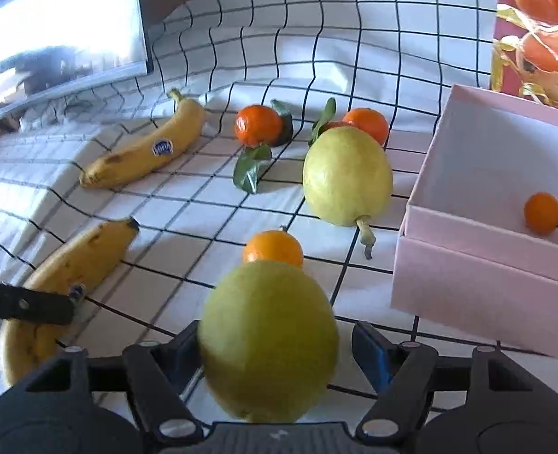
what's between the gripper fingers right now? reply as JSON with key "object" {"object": "green pear"}
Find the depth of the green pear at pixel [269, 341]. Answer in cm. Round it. 10
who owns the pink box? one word Unknown
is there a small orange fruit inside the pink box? Yes, there's a small orange fruit in the pink box.
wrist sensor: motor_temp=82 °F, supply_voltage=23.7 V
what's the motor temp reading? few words 82 °F
